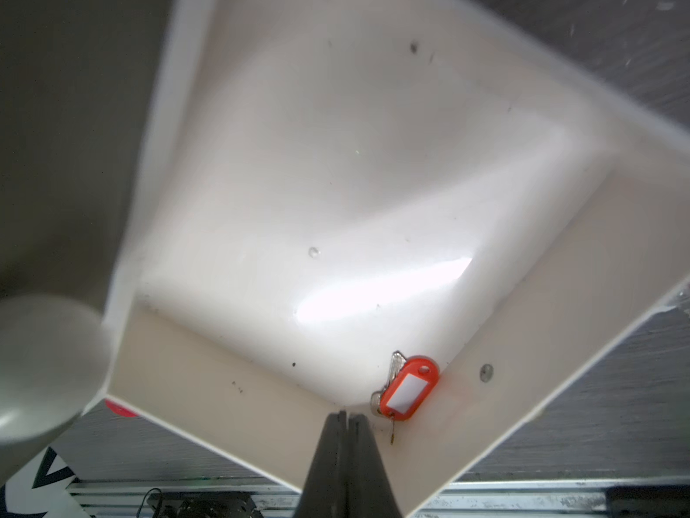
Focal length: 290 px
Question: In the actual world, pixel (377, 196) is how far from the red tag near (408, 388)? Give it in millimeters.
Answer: Around 112 millimeters, point to point.

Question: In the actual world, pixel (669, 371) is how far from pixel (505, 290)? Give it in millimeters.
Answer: Around 182 millimeters, point to point.

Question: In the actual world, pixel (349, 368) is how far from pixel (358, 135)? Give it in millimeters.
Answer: Around 130 millimeters, point to point.

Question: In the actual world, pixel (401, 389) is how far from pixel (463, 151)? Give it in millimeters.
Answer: Around 132 millimeters, point to point.

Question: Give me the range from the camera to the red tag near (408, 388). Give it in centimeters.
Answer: Around 17.9 centimeters.

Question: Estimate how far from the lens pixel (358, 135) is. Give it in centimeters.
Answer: Around 13.0 centimeters.

